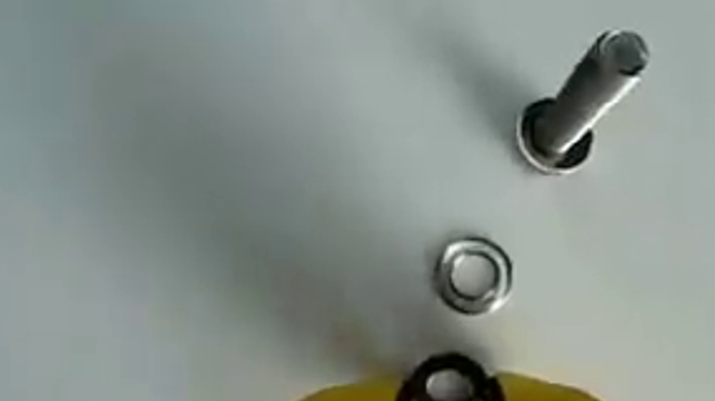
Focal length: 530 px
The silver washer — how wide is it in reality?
roughly 1.8 cm

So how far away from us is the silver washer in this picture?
roughly 12.3 cm

